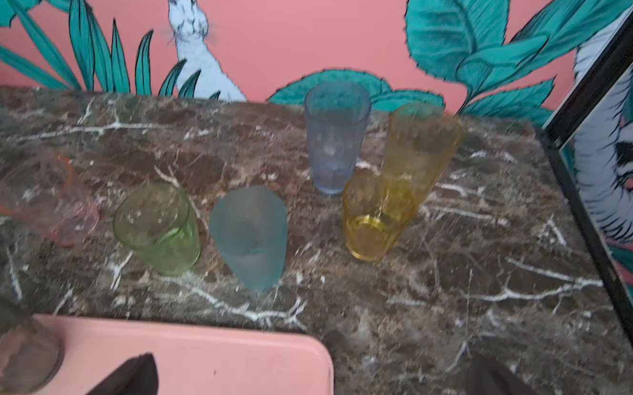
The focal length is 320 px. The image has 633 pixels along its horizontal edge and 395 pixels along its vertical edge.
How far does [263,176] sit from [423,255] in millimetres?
261

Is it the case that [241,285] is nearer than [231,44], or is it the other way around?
[241,285]

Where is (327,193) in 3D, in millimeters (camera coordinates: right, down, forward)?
(16, -5, 494)

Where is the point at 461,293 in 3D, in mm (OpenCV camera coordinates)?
(182, 113, 412)

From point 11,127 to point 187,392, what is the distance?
0.56 meters

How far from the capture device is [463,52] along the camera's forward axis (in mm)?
529

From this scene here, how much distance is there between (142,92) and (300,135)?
0.34 m

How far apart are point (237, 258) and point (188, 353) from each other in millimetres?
136

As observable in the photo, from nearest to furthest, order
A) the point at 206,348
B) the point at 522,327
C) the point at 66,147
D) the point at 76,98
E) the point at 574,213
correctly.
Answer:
the point at 206,348 < the point at 522,327 < the point at 574,213 < the point at 66,147 < the point at 76,98

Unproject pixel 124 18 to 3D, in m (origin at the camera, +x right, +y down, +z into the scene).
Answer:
(-0.321, -0.281, 0.523)

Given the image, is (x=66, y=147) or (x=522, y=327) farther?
(x=66, y=147)

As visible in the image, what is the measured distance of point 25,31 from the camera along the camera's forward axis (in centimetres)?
54.7

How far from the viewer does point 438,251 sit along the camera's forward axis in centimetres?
44.3

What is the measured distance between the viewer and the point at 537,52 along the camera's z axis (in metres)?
0.52

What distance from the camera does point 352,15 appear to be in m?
0.50

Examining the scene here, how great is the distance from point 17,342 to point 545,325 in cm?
55.6

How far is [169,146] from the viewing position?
1.775ft

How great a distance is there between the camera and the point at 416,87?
585mm

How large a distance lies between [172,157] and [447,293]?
456 millimetres

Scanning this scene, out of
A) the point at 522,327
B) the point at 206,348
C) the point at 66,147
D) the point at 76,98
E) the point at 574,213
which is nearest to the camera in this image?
the point at 206,348

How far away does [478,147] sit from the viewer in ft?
1.81

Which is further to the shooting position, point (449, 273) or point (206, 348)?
point (449, 273)

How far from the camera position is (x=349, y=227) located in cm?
37.8
